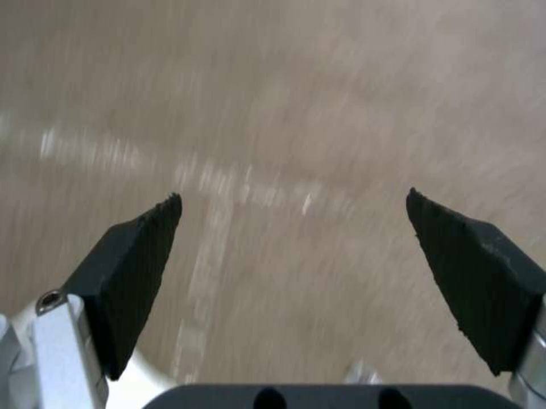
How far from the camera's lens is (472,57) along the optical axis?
813 mm

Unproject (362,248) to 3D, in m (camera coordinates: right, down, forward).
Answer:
(0.160, 0.063, 0.506)

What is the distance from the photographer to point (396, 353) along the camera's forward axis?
1.430ft

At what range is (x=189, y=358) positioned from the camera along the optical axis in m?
0.40

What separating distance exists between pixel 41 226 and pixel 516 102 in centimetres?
110.3

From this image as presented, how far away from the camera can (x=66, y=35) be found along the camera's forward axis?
64.6 centimetres

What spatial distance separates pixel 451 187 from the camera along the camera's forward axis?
0.59 metres

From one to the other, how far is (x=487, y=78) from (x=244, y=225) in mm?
768

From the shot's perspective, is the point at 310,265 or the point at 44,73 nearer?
the point at 310,265

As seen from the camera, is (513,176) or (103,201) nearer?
(103,201)

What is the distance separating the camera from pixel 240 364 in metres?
0.40

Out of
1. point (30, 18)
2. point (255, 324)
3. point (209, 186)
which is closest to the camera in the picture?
point (255, 324)

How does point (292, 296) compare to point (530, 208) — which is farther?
point (530, 208)

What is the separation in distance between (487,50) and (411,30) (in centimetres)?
23.6

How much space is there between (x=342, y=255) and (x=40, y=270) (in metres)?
0.49

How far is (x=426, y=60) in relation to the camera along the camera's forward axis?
778 mm

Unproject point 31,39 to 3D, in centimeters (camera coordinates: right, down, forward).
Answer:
(-55.2, -27.7, 62.9)

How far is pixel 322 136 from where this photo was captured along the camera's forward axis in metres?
0.61

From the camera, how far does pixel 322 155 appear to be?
58.6cm

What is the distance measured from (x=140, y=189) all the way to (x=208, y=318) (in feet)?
0.73

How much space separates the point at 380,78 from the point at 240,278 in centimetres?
54.0

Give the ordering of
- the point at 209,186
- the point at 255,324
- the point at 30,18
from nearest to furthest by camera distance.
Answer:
1. the point at 255,324
2. the point at 209,186
3. the point at 30,18

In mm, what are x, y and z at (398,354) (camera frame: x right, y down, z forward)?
(195, 181, 435)
